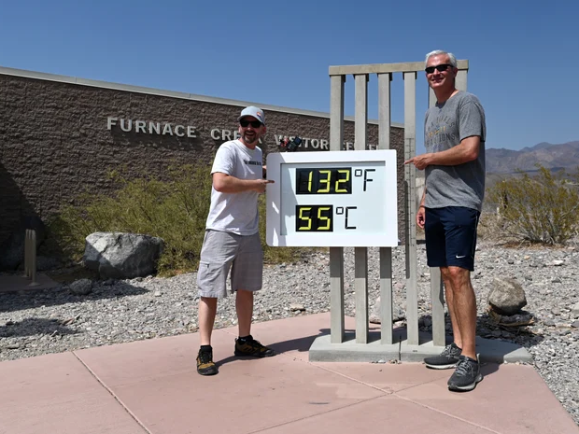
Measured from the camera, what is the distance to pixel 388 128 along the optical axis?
13.5 feet

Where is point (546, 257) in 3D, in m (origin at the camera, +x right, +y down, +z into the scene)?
(4.24, 0.66, 8.93)

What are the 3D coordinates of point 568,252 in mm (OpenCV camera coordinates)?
(4758, 606, 9261)

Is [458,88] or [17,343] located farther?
[17,343]

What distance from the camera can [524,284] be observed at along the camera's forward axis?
7.00m

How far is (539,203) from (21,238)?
1077cm

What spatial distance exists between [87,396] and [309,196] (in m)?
2.10

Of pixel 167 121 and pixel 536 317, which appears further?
pixel 167 121

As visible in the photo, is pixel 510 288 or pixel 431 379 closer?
pixel 431 379

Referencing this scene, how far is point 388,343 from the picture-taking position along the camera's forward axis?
417cm

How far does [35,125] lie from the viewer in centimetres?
1250

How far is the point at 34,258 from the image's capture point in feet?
30.1

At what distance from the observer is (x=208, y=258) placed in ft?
12.9

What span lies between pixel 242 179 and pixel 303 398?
1.59 metres

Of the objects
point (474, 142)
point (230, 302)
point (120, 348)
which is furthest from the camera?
point (230, 302)

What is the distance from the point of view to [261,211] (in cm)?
1138

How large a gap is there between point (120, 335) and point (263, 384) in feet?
7.41

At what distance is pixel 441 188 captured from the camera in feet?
11.9

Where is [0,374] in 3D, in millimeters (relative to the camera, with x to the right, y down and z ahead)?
(-2072, 1131, 3853)

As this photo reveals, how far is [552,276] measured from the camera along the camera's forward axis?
7305 mm

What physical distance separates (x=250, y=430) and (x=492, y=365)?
1960mm

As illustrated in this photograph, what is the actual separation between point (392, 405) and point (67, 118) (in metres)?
12.0

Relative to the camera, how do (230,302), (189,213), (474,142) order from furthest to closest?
1. (189,213)
2. (230,302)
3. (474,142)
